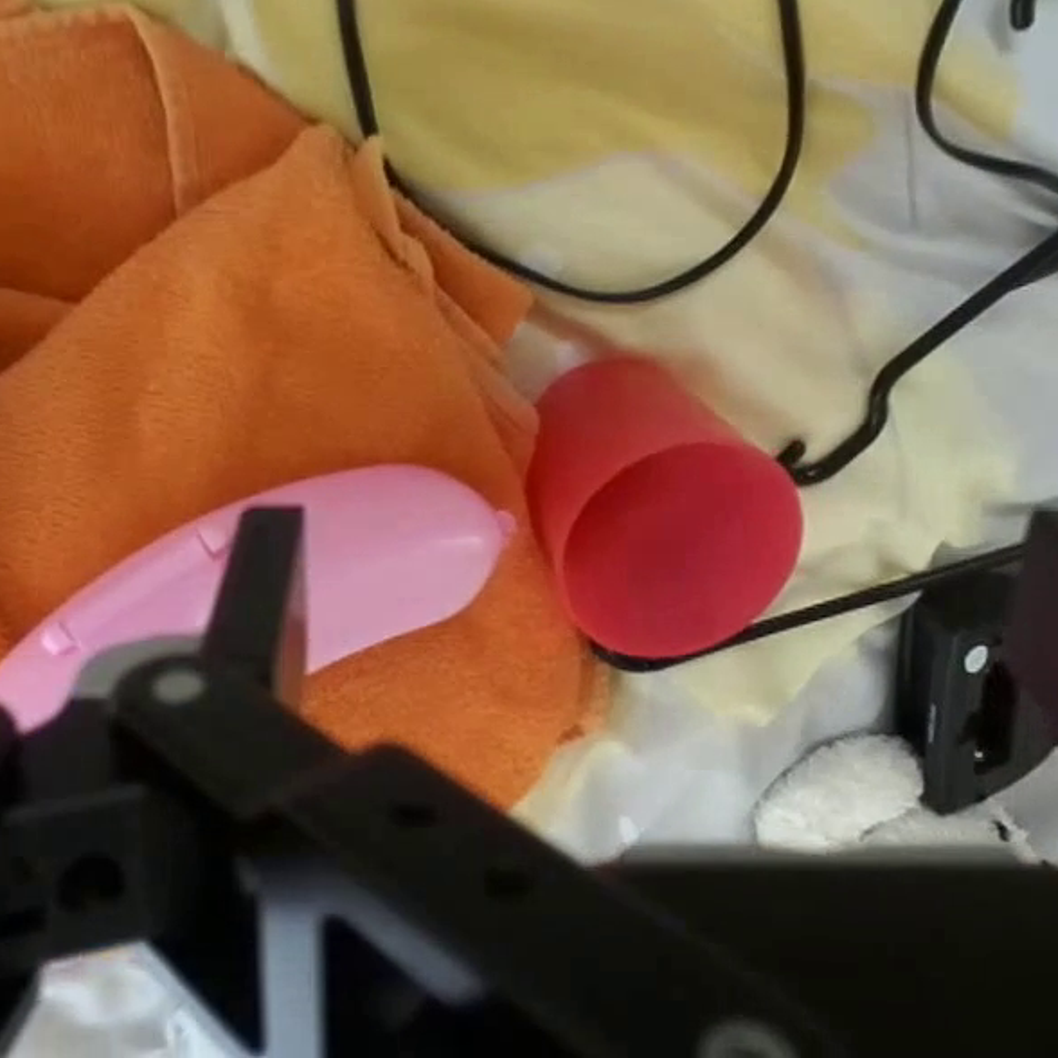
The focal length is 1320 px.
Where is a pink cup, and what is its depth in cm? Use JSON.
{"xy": [664, 502], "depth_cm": 39.4}
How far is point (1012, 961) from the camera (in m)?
0.086
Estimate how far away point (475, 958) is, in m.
0.078
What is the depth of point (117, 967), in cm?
56.9
